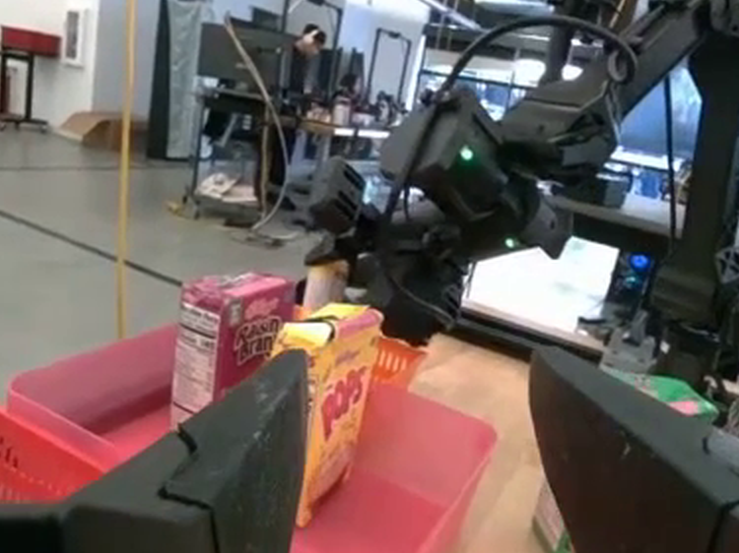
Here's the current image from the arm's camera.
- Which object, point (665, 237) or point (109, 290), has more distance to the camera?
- Point (109, 290).
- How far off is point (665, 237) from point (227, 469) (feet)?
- 3.9 ft.
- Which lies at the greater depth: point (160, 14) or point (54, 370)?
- Point (160, 14).
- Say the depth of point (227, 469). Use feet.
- 0.2 ft.
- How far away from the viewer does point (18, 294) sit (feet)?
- 8.6 ft.
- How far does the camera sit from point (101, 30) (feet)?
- 17.8 ft.
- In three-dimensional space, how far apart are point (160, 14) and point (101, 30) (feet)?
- 1.9 ft.
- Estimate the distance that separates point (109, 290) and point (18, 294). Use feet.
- 1.2 ft.
